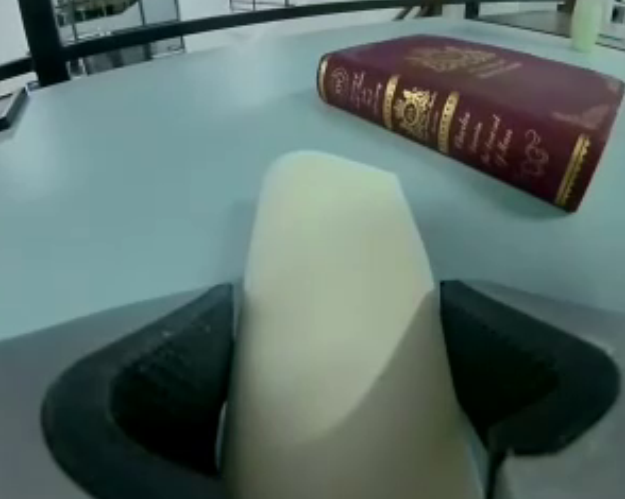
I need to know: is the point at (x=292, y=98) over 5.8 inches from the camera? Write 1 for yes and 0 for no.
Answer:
1
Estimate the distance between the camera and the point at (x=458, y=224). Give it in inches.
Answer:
~5.9 inches
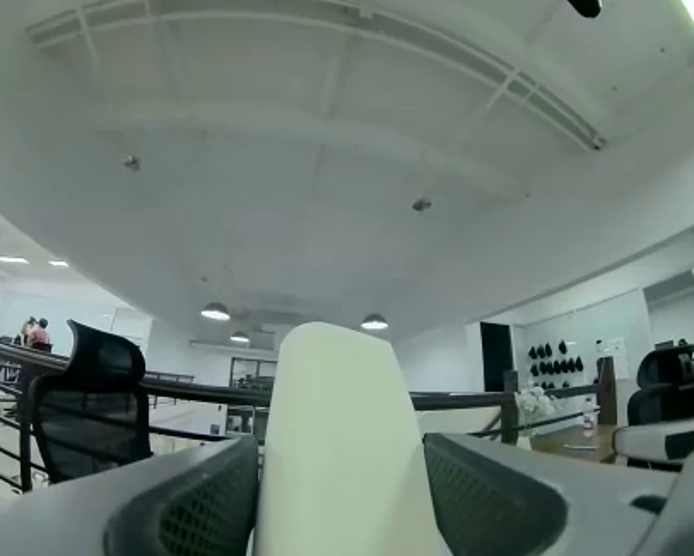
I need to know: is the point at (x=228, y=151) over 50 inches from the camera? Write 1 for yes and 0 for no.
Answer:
1
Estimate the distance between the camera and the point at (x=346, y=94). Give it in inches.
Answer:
~87.9 inches
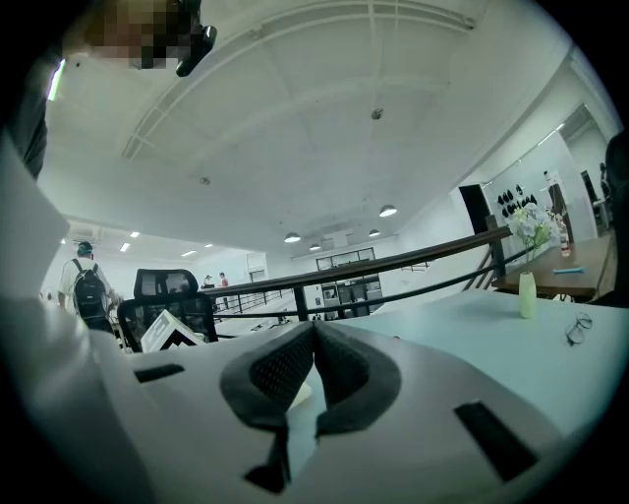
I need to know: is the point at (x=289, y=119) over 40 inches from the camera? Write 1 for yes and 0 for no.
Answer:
1
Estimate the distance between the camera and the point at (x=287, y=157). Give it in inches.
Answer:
~108.2 inches
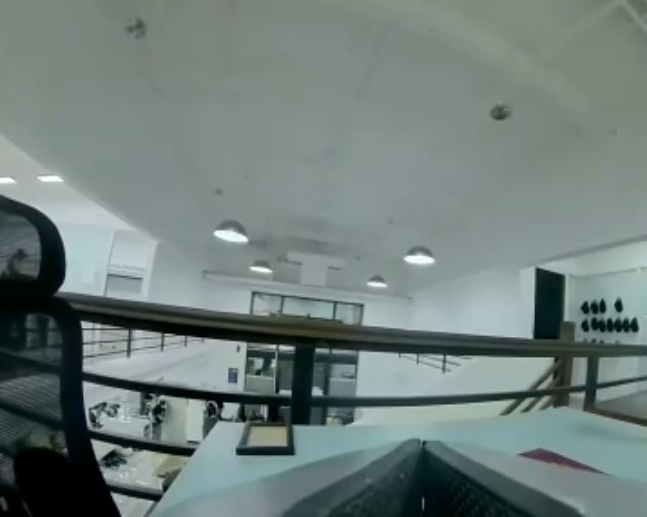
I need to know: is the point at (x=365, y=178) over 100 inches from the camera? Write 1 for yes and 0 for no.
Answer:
1
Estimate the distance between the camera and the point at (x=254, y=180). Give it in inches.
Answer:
~175.0 inches
